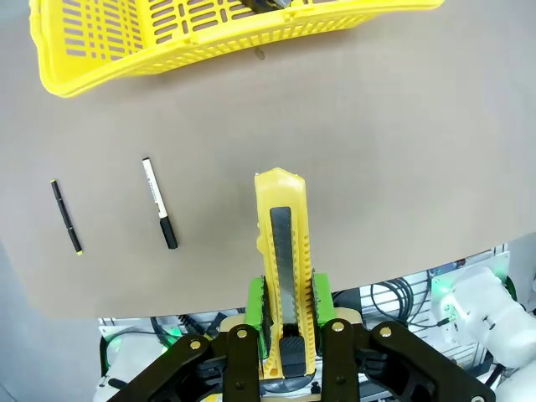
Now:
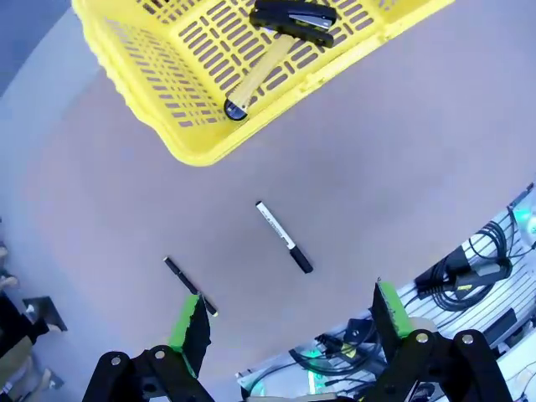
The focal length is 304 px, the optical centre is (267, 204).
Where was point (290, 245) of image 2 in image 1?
[161, 214]
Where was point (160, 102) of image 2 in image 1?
[59, 25]
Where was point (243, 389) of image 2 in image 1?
[103, 338]
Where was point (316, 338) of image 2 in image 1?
[180, 317]
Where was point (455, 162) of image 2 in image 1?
[372, 201]
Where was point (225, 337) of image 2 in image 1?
[84, 279]
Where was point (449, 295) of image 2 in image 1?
hidden
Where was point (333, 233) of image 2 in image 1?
[209, 219]
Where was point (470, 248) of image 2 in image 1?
[369, 296]
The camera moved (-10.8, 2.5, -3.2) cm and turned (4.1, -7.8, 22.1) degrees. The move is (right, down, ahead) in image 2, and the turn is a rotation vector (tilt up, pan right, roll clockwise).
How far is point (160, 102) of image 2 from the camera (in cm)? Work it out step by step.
Same point in image 1: (59, 25)
Lens distortion: too large to triangulate
Depth by eye ≈ 26.3 cm
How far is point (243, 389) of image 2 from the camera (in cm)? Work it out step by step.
Same point in image 1: (103, 338)
Lens distortion: too large to triangulate
Depth by eye ≈ 72.2 cm
